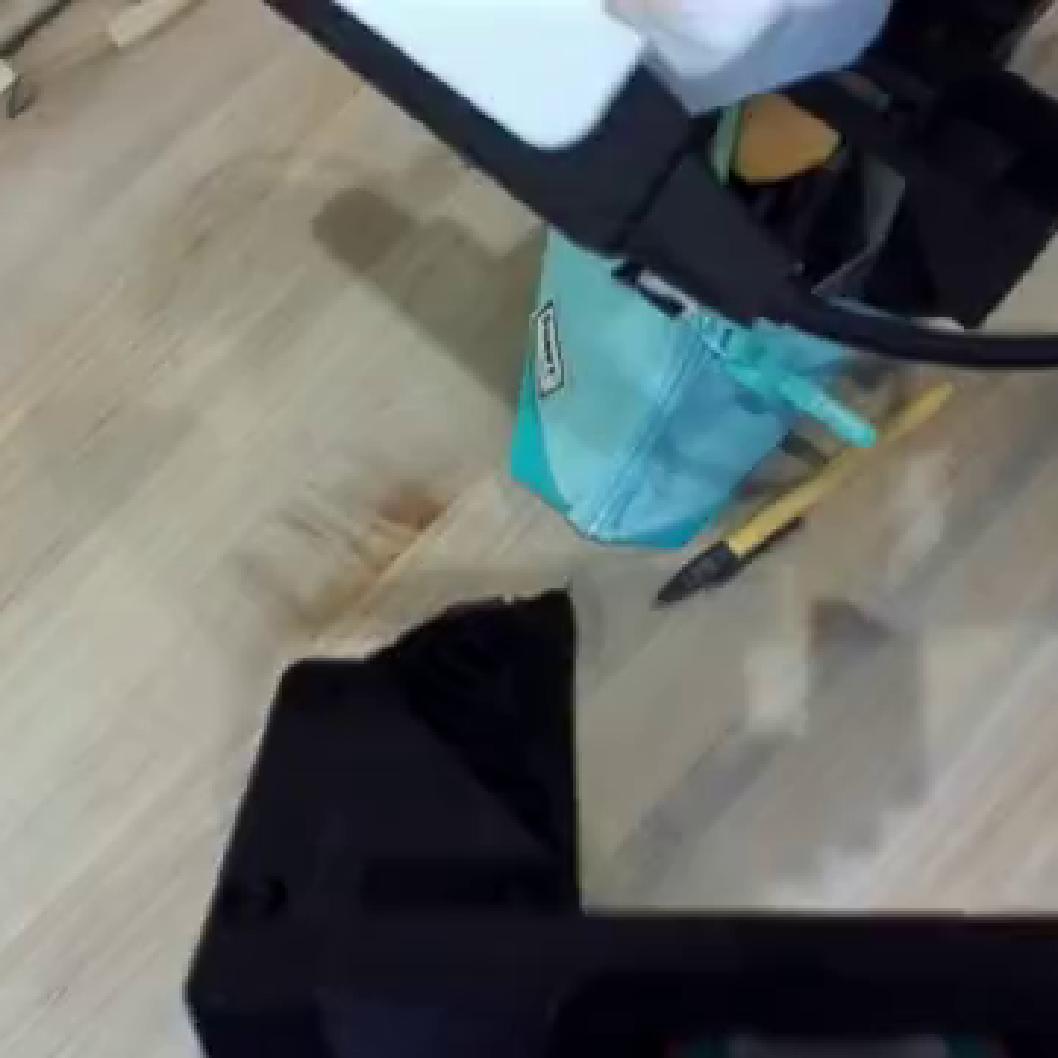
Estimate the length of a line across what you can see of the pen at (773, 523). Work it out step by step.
Real span ≈ 14.7 cm
Edges: (661, 605), (951, 394)
Apparent span = √((951 - 661)² + (605 - 394)²) = 359 px
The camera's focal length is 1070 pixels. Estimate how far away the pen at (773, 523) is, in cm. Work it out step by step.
Depth = focal length · real span / apparent span = 1070 · 14.7 / 359 = 43.8 cm
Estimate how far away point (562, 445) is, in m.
0.38
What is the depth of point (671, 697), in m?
0.41
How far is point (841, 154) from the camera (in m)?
0.41
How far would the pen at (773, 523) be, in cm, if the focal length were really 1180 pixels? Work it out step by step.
Depth = focal length · real span / apparent span = 1180 · 14.7 / 359 = 48.3 cm
